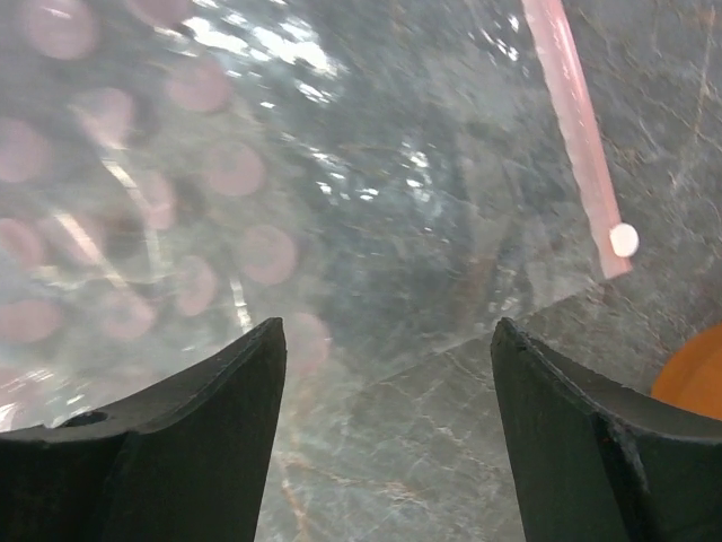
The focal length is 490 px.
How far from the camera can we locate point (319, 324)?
0.237 m

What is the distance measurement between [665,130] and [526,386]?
0.184m

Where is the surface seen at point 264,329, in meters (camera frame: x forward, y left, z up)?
(0.133, 0.026, -0.016)

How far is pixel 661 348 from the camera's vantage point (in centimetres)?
24.0

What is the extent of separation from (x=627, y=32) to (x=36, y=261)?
0.290m

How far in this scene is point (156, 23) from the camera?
21.4 centimetres

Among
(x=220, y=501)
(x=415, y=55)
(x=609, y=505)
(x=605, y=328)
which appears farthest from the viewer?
(x=605, y=328)

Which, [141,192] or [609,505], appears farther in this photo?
[141,192]

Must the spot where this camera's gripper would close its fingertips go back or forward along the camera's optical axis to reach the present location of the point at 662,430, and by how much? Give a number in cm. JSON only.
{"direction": "back", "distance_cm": 8.6}

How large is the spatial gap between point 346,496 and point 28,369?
0.542 ft

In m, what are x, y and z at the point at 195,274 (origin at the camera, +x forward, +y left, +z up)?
(0.232, 0.076, -0.002)

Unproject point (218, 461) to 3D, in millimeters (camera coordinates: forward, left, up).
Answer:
(92, 26, -35)

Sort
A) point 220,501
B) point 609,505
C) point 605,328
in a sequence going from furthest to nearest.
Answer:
point 605,328 → point 220,501 → point 609,505

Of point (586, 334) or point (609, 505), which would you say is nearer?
point (609, 505)

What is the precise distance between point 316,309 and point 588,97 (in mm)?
162

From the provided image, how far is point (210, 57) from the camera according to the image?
21.7cm

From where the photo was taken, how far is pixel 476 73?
218mm

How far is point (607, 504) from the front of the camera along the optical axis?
6.6 centimetres

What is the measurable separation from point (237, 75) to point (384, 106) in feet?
0.216

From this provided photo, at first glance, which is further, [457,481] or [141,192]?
[457,481]

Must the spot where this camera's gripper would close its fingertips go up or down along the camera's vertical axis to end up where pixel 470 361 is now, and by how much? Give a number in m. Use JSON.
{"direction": "down", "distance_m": 0.028}

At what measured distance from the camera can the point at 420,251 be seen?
0.231 metres

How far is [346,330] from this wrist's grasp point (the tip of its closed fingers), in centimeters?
9.0

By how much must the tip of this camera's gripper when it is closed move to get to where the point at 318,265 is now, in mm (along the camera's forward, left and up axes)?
(83, 28, 20)

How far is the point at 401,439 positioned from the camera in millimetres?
247

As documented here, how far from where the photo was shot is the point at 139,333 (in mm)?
237

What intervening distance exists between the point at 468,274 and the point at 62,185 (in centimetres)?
18.9
